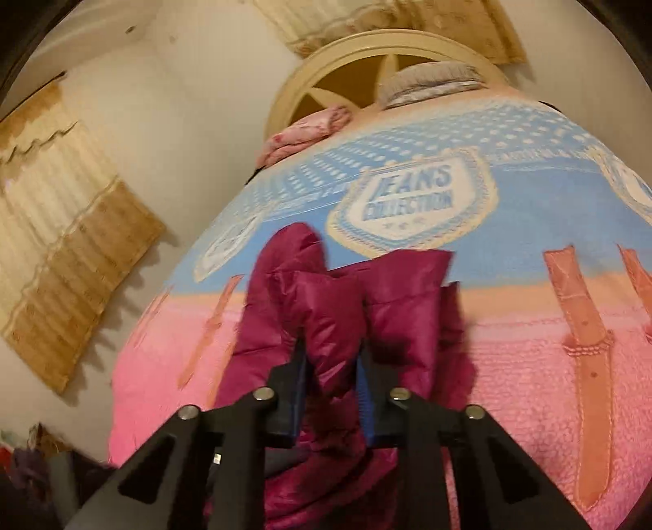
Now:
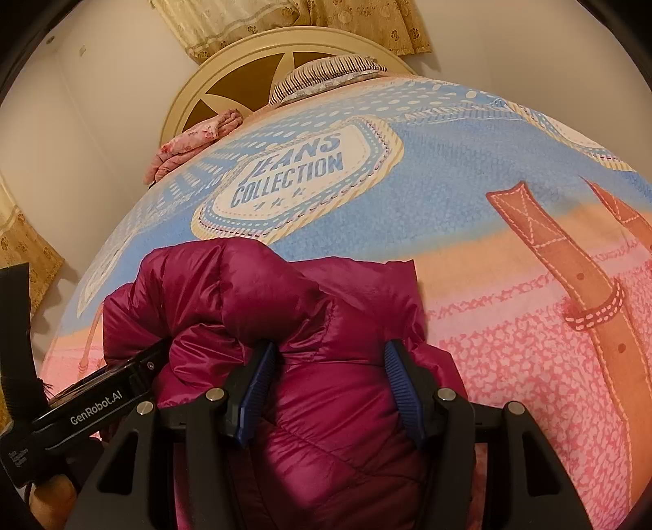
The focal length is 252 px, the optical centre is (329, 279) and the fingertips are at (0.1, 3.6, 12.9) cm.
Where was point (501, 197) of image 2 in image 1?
[552, 256]
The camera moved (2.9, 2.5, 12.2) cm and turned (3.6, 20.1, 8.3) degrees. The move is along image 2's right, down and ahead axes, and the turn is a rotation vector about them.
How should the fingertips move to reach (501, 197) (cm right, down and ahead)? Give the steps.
Same point in image 1: (552, 256)
Lens distortion: too large to triangulate
Depth ≈ 17.1 cm
Right of the camera ≈ 14.8 cm
Down from the camera ≈ -7.0 cm
From the fingertips = (right, down, depth) - fingertips = (14.8, -7.0, 17.1) - (0.1, 3.6, 12.9) = (14.7, -10.6, 4.2) cm
Would the fingertips close on that exact spot? no
